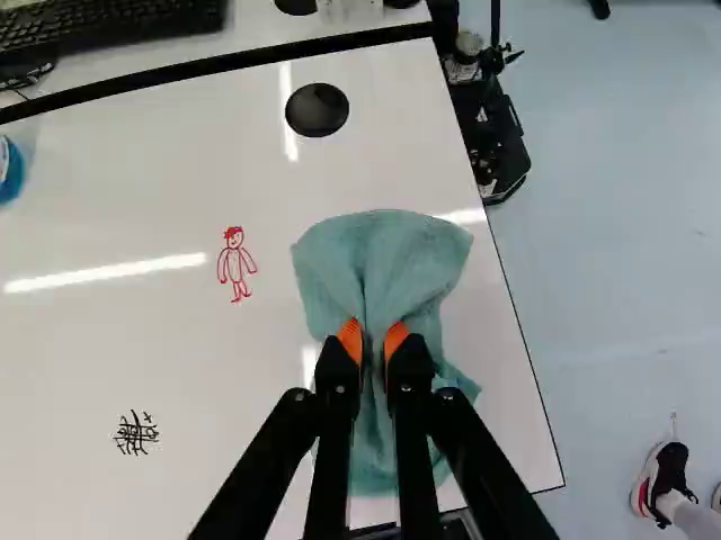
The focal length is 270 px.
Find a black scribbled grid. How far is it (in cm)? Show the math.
Pixel: (138, 432)
Edges: (124, 414), (147, 454)
Apparent size = sqrt((147 - 124)^2 + (454 - 414)^2) = 46 px
Real size ≈ 5.1 cm
Depth = focal length * real size / apparent size = 270 * 5.1 / 46 = 29.9 cm
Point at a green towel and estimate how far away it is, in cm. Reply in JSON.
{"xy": [384, 253], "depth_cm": 18.0}
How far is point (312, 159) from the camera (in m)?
0.357
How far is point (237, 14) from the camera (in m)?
0.408
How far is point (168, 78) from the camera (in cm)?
39.2
